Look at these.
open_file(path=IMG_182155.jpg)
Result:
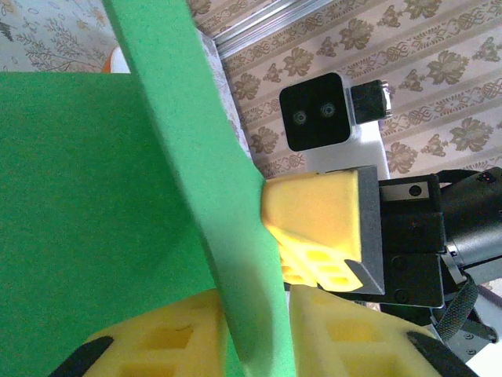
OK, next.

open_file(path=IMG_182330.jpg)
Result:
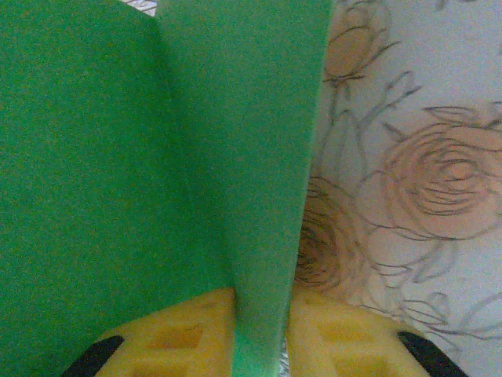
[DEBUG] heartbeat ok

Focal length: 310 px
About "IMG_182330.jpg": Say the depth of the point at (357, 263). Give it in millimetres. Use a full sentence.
The distance from the camera to the point at (357, 263) comes out to 83 mm.
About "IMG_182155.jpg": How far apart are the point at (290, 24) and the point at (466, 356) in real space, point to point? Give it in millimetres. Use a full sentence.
The point at (466, 356) lies at a distance from the point at (290, 24) of about 699 mm.
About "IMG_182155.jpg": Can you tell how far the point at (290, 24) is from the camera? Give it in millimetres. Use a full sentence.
Relative to the camera, the point at (290, 24) sits at a depth of 703 mm.
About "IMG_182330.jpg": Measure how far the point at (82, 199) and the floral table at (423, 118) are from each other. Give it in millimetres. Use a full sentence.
As the crow flies, the point at (82, 199) to the floral table at (423, 118) is 80 mm.
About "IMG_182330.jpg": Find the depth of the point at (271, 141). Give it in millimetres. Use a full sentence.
The distance from the camera to the point at (271, 141) comes out to 75 mm.
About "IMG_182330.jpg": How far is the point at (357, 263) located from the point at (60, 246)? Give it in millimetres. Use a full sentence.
A straight line from the point at (357, 263) to the point at (60, 246) would be 73 mm long.
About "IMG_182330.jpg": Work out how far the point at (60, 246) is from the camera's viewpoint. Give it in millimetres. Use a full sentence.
The z-distance from the camera to the point at (60, 246) is 66 mm.
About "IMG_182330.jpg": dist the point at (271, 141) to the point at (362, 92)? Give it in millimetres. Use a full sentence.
In the real scene, the point at (271, 141) and the point at (362, 92) are separated by 25 mm, point to point.
